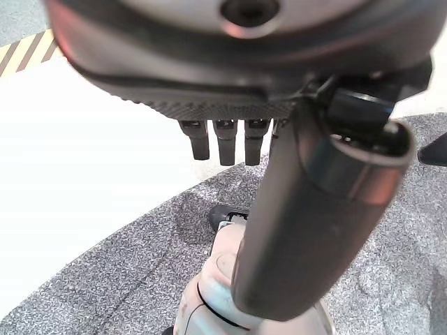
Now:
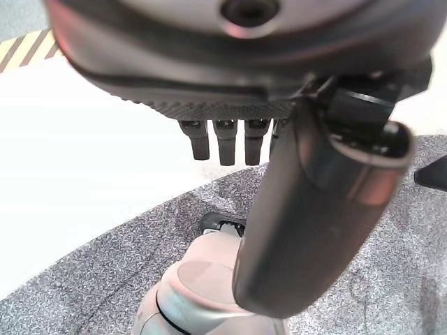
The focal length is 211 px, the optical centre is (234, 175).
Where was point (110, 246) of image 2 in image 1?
[121, 245]
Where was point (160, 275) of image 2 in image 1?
[172, 271]
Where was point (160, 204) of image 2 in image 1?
[168, 200]
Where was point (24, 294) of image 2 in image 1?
[38, 300]
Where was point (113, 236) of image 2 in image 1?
[123, 235]
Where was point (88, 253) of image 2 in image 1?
[99, 254]
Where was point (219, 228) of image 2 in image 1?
[229, 220]
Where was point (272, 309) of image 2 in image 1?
on the gripper
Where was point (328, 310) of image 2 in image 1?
[343, 294]
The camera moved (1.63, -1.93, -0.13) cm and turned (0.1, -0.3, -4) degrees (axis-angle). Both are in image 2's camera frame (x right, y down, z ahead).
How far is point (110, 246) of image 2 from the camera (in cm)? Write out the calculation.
Same point in image 1: (121, 245)
Lens distortion: small
With the camera's turn undone = (121, 245) rotated by (-0.1, 0.3, 4) degrees = (118, 237)
Shift in y = 237 - 246 = -9 px, too small to triangulate
Estimated depth: about 46.3 cm
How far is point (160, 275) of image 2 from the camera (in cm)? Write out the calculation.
Same point in image 1: (172, 271)
Lens distortion: small
With the camera's turn undone = (172, 271) rotated by (-0.1, 0.3, 4) degrees = (167, 267)
Shift in y = 267 - 275 = -8 px, too small to triangulate
Estimated depth: about 46.7 cm
